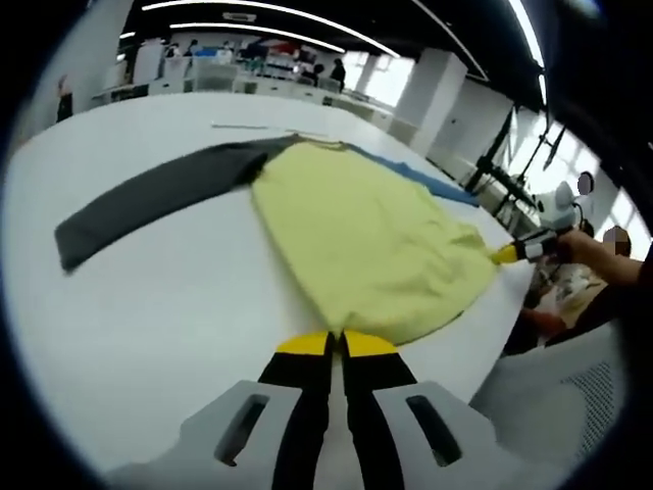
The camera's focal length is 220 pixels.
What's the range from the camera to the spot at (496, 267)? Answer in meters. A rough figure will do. approx. 0.31 m
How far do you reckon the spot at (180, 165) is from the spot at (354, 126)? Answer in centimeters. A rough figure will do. approx. 69 cm
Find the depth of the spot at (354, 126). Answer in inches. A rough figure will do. approx. 30 in
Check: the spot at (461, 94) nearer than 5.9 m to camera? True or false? true
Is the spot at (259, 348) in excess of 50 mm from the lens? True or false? true
